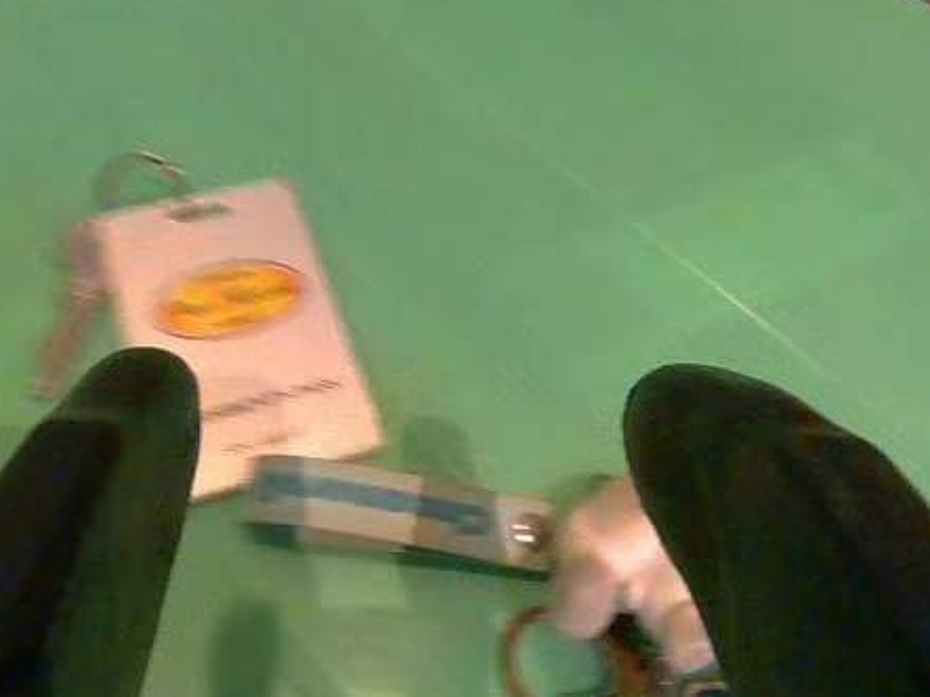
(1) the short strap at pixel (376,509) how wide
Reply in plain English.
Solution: It's about 1.6cm across.
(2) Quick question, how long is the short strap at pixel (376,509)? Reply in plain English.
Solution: It comes to about 6.1cm.
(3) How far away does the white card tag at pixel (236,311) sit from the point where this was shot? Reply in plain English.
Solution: Around 20.4cm.
